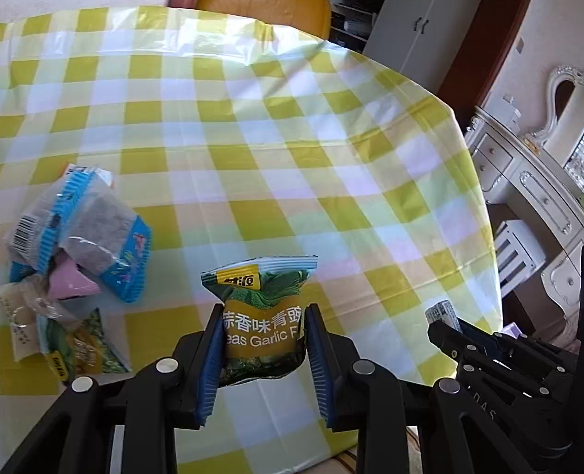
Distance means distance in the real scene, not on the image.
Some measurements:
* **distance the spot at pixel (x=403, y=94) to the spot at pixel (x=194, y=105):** 34.5 cm
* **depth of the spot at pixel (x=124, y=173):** 27.1 cm
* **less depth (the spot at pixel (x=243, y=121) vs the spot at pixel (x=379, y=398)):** The spot at pixel (x=379, y=398)
